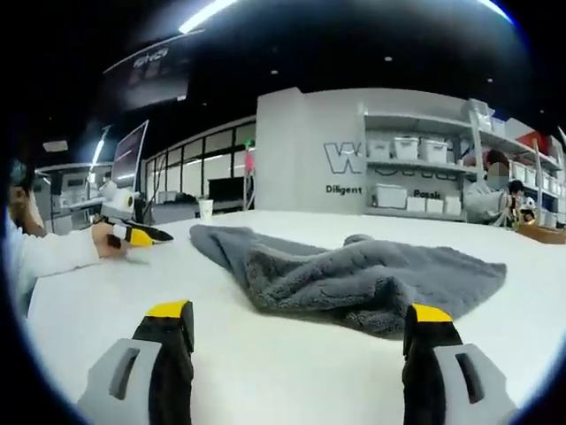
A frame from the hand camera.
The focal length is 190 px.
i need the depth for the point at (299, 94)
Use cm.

Looks like 254.9 centimeters.

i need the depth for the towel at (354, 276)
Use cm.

Looks like 17.7 centimeters.

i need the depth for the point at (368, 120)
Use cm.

Looks like 192.9 centimeters.

